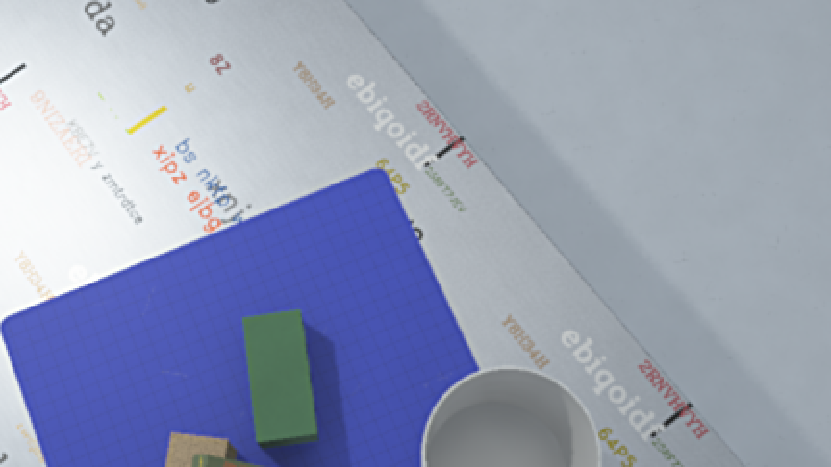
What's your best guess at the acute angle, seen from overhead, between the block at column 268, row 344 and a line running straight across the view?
81°.
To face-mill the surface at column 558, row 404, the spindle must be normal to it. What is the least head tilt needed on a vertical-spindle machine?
88°.
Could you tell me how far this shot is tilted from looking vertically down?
20°.
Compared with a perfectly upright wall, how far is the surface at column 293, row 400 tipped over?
90°.
